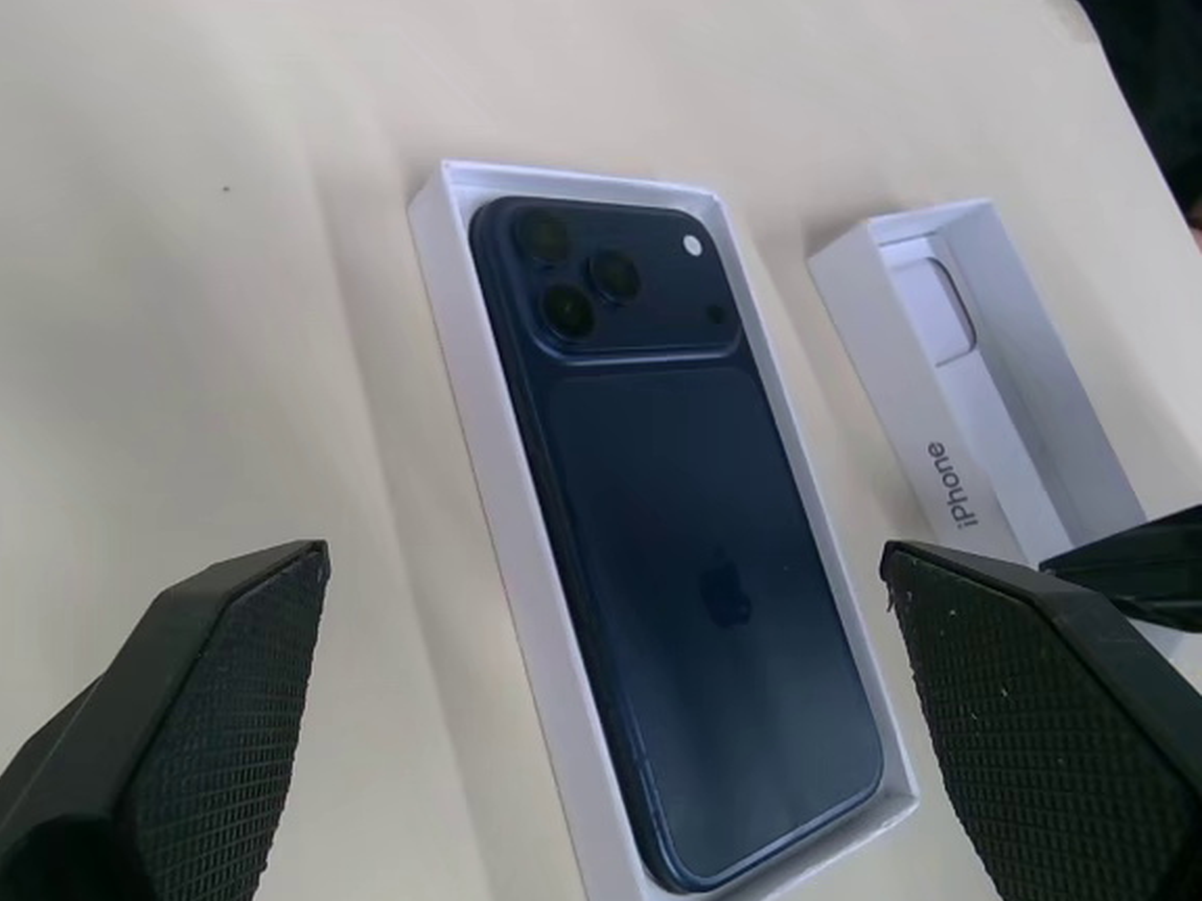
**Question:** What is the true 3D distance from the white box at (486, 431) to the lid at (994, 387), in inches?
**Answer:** 9 in.

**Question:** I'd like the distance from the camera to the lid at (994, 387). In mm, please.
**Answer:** 301 mm.

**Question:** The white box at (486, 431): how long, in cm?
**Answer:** 17 cm.

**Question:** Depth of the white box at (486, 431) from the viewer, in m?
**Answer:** 0.18 m.

